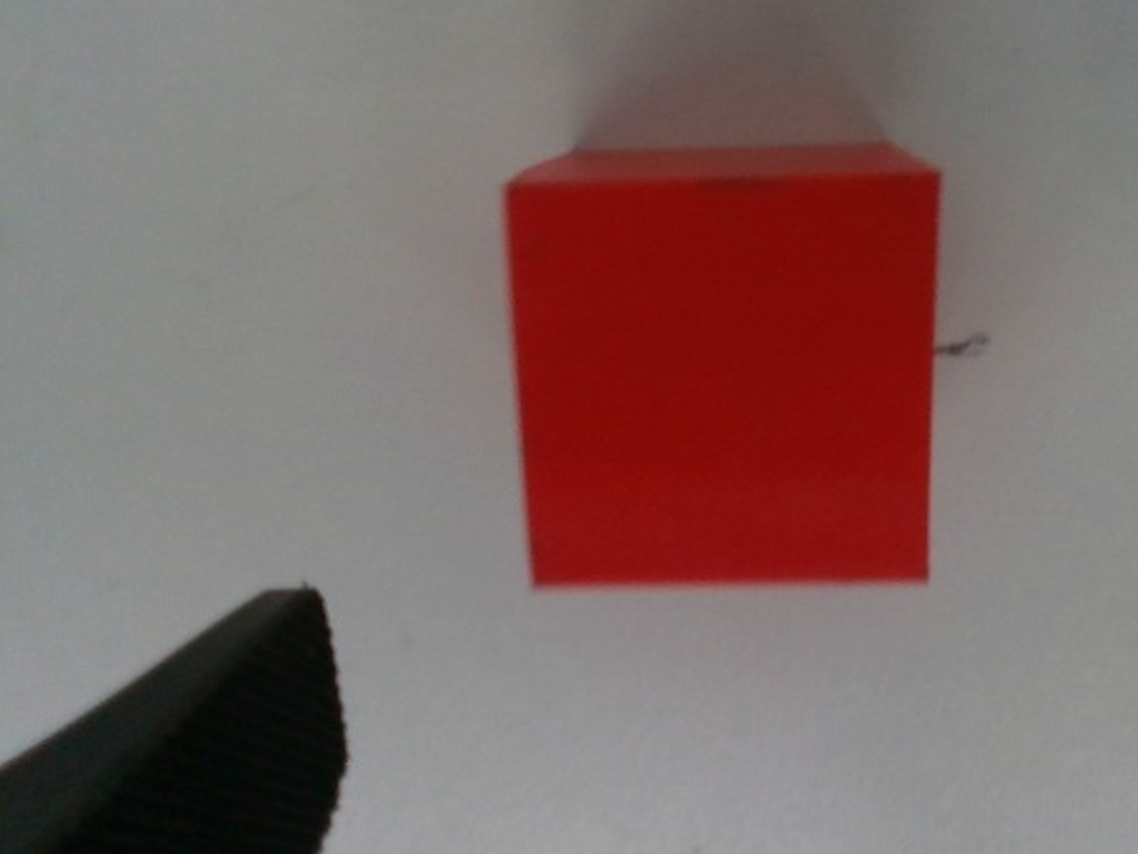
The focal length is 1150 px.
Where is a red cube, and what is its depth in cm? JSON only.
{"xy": [722, 374], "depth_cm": 13.3}
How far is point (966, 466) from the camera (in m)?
0.19
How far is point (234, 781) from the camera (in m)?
0.10
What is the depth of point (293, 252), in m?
0.18
